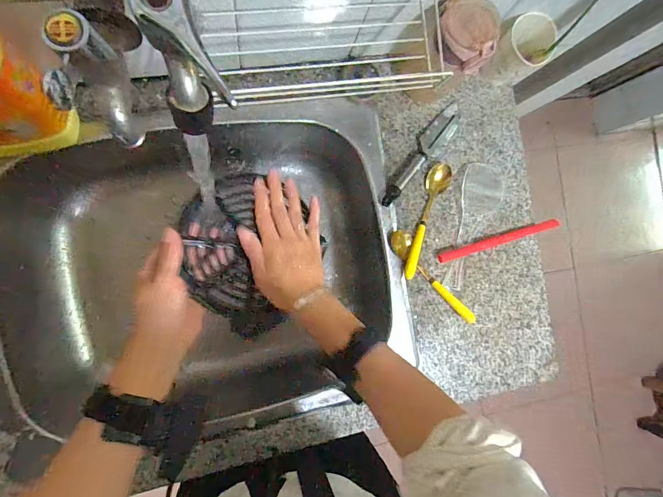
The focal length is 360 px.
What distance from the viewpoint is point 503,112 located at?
0.553 meters

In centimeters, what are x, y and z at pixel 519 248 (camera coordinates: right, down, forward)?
(29.0, 0.0, 55.7)

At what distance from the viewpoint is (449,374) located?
538 mm

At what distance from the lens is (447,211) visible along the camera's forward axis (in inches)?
21.33

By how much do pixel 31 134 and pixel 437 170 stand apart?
1.651 feet

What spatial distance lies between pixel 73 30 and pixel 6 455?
0.523 meters

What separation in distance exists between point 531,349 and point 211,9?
24.38 inches

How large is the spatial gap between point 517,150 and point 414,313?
30.1 centimetres

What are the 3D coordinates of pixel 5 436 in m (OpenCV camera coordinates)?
(-0.401, 0.232, 0.444)

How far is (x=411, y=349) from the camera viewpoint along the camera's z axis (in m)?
0.530

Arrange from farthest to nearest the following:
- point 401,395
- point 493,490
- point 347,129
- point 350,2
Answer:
point 347,129 → point 350,2 → point 401,395 → point 493,490

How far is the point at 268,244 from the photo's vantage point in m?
0.413

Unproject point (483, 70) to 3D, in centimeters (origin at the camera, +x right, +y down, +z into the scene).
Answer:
(22.9, -26.8, 54.3)

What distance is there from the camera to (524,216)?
56.0 centimetres

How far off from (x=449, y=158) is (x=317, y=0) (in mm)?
280

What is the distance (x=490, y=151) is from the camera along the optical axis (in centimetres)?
55.4

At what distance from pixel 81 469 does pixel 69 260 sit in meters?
0.406

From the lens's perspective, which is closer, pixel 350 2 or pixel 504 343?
pixel 350 2

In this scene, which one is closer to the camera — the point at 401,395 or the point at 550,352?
the point at 401,395

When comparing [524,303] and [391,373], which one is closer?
[391,373]

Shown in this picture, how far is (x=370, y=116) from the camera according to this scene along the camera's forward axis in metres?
0.517

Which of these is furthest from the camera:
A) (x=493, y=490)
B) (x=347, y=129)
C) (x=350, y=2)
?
(x=347, y=129)

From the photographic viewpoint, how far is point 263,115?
0.505 m
